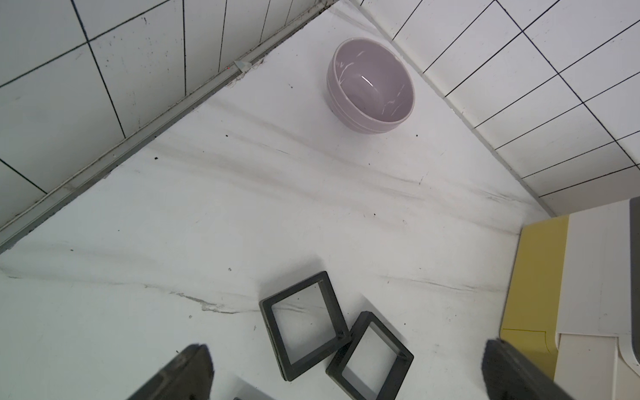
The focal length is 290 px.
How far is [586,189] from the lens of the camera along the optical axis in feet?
1.57

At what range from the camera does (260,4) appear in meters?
0.35

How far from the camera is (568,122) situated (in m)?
0.43

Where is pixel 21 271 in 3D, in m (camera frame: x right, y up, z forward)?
(-0.217, -0.048, 0.228)

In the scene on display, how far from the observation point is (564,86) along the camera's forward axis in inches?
15.86

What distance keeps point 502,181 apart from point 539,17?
23.4cm

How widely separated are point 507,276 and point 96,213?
509 millimetres

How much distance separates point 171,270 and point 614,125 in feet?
1.99

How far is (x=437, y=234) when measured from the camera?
0.39 m

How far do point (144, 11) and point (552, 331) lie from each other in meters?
0.50

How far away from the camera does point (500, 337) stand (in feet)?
1.26

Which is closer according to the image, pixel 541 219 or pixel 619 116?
pixel 619 116

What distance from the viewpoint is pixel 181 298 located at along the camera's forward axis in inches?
10.25

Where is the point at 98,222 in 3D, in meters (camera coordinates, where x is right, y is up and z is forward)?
(-0.183, -0.017, 0.252)

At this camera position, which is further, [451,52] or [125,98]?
[451,52]

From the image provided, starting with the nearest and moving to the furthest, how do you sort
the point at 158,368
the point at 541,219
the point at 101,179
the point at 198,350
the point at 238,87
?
the point at 198,350, the point at 158,368, the point at 101,179, the point at 238,87, the point at 541,219

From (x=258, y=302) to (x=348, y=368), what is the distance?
0.369ft

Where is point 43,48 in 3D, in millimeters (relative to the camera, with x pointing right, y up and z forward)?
(-165, 86, 182)

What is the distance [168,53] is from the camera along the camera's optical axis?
10.80 inches

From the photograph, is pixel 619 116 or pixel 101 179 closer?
pixel 101 179

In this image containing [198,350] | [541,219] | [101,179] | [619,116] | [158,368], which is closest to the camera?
[198,350]

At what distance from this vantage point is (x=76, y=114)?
0.24 metres

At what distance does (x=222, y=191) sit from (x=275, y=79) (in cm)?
15.2
